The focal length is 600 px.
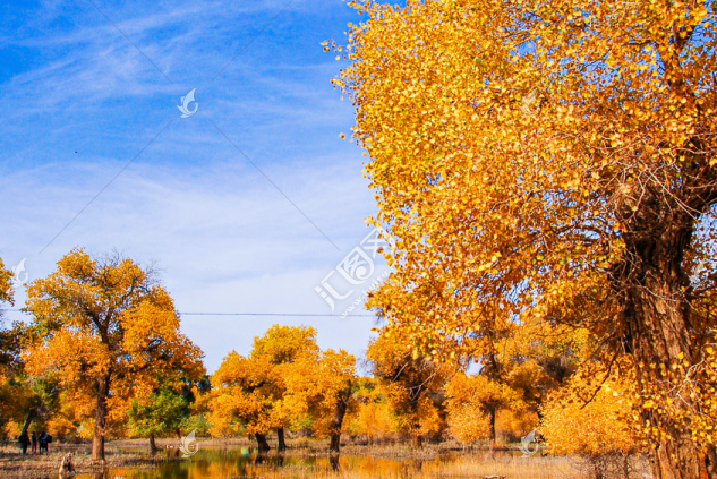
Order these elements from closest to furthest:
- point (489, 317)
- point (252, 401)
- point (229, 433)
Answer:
point (489, 317)
point (252, 401)
point (229, 433)

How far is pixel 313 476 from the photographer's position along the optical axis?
2645cm

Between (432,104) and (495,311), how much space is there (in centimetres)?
330

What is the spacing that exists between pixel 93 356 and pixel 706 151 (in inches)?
1358

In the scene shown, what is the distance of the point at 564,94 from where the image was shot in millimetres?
8205

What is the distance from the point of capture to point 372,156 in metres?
9.99

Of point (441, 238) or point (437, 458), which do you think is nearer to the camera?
point (441, 238)

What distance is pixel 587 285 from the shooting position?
765 cm

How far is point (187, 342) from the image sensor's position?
37355mm

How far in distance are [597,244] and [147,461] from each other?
1448 inches

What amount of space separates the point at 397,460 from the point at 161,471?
14474 millimetres

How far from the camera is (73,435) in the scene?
6820cm

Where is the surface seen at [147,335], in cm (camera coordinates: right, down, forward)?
(-1263, 580, 3577)

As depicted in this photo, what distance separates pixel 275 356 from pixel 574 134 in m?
49.5

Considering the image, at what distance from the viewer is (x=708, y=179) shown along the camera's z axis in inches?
325

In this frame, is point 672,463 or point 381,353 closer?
point 672,463

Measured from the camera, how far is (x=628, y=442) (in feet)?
56.6

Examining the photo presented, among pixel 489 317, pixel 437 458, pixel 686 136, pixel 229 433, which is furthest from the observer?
pixel 229 433

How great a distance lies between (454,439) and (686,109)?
167 feet

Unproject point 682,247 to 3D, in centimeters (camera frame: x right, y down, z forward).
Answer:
(473, 12, 876)

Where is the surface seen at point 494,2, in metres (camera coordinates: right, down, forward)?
(2.16, -3.74, 9.74)

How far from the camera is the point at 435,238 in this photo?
26.0ft
